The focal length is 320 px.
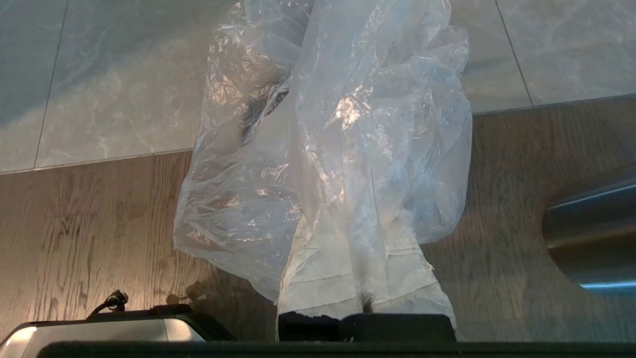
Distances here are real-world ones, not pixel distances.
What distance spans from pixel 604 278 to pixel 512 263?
0.483 feet

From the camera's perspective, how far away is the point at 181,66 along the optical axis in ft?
2.816

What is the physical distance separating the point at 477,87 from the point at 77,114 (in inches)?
40.40

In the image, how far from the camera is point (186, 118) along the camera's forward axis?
2.651 ft

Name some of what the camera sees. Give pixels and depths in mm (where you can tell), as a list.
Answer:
- grey marbled tiles (110, 84): 861 mm
- wooden floor (100, 228): 742 mm
- steel bin (591, 233): 574 mm
- trash bag (327, 149)

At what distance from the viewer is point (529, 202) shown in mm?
689

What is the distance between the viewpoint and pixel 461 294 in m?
0.648

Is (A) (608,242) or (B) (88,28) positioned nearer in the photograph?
(A) (608,242)

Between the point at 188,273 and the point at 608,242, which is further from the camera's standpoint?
the point at 188,273

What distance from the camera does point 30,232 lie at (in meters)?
0.754

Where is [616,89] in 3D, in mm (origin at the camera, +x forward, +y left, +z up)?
(748, -706, 219)

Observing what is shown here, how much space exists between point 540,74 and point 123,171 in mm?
1043

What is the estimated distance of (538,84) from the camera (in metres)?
0.763

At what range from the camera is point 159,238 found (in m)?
0.723

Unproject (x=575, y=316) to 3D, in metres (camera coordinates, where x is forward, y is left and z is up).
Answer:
(0.626, -0.508, -0.264)

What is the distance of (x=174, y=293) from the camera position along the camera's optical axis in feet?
2.259

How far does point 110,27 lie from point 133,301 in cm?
77.2

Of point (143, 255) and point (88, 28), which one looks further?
point (88, 28)
